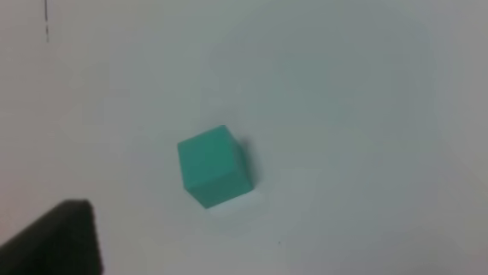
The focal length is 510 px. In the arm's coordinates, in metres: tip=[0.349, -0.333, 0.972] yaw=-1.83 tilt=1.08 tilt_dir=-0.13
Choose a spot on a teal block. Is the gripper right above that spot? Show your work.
Teal block: pixel (214, 164)
Spot straight below the gripper: below the image
Offset right in the image ≈ -0.096 m
Offset up in the image ≈ 0.143 m
Image right, in the arm's axes = (cos(yaw), sin(yaw)) = (cos(-1.83), sin(-1.83)) = (-0.256, -0.967)
Image up, in the arm's axes = (-sin(yaw), cos(yaw)) = (0.967, -0.256)
Move = offset right × image right + offset up × image up = -0.096 × (-0.256, -0.967) + 0.143 × (0.967, -0.256) = (0.163, 0.056) m
Target = tip + move = (0.349, -0.333) + (0.163, 0.056) = (0.512, -0.277) m
Distance to move = √(0.163² + 0.056²) = 0.172 m
Lined up (within 0.02 m)? 0.172 ≥ 0.02, so no
